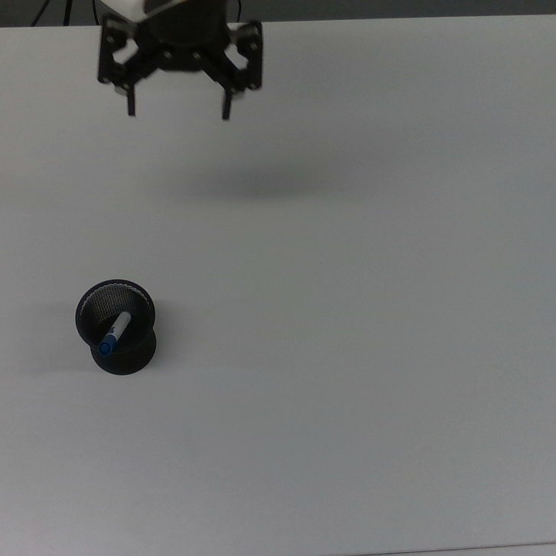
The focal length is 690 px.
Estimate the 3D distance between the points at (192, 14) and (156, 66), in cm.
8.2
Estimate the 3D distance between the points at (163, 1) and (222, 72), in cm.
13.1
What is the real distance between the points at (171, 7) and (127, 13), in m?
0.062
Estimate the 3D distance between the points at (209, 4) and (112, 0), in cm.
8.9
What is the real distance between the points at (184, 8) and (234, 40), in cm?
8.0
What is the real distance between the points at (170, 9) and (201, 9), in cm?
2.4
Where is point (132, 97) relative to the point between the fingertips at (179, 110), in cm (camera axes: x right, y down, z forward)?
-4.3, -0.5, -3.2
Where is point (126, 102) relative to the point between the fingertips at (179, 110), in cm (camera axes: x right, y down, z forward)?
-5.0, -0.3, -2.1
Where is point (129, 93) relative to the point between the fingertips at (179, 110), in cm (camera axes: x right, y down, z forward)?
-4.5, -0.7, -3.6
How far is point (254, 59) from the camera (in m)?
0.612
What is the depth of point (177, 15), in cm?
54.1
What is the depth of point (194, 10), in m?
0.537
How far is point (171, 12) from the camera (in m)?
0.539
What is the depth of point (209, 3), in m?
0.539
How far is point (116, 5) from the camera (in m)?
0.485
